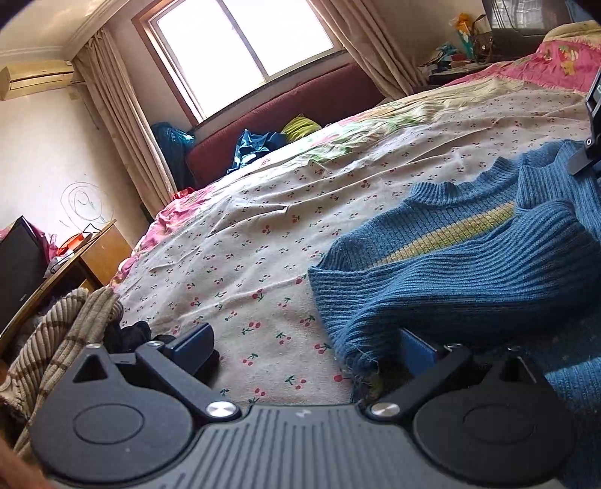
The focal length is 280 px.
[request] How far does the camera sit from the surface at <441, 99>? A rough figure will do.
[reply] 63 centimetres
[request] Roughly how much farther back than the cherry-print bedsheet at <244, 245> is the maroon sofa at <286, 109>? A rough figure will do.
[reply] 149 centimetres
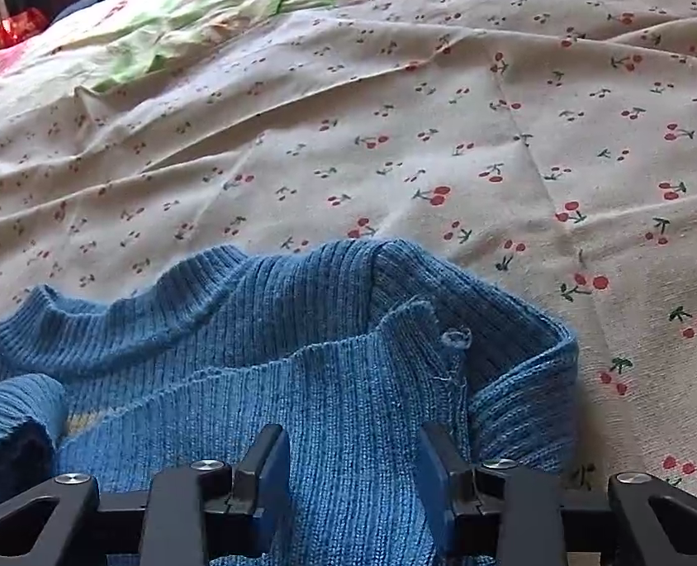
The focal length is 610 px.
[request] How far does the camera sit from the surface at <349, 450>? A rough figure will do.
[reply] 16 centimetres
[request] Roughly how much farther back than the surface at <434, 240> is the surface at <103, 87>? A rough figure will do.
[reply] 31 centimetres
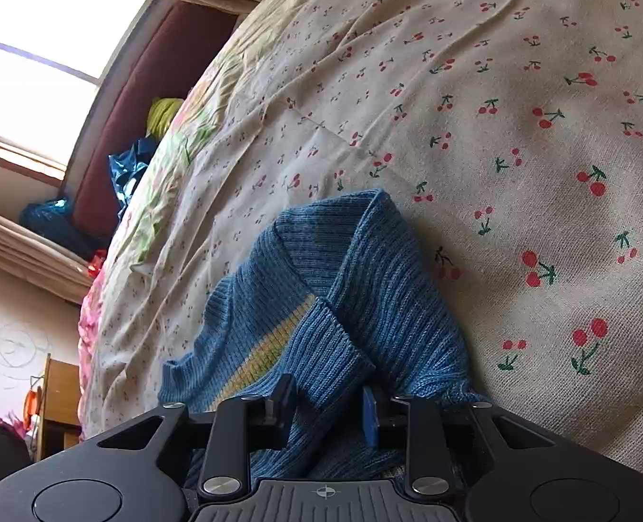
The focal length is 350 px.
[request] How far does the camera sit from the surface at <451, 152>? A rough figure will do.
[reply] 17 centimetres
[request] Roughly how much farther back than the bed sheet at <542, 134> is the surface at <277, 143>? A rough figure will do.
[reply] 22 centimetres
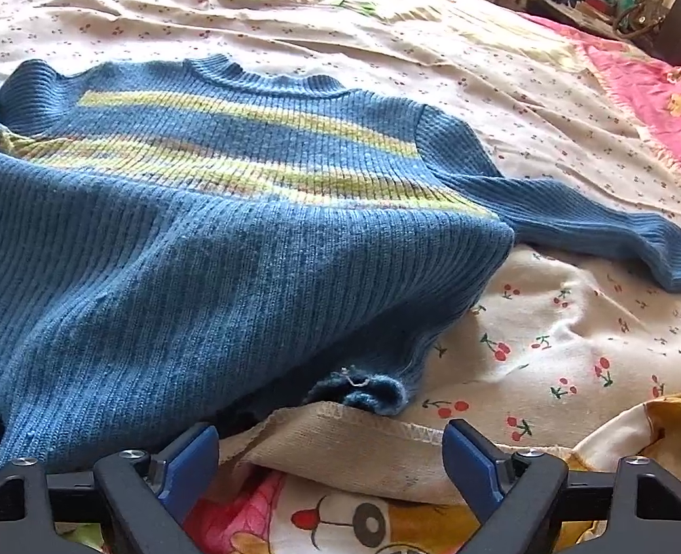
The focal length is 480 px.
[request] How far does the camera sit from the cartoon-print cover at <365, 522>? A rough figure will do.
[reply] 15 centimetres
[request] Roughly how much farther back than the surface at <99, 224> is the surface at <664, 18>? A rough figure will do.
[reply] 98 centimetres
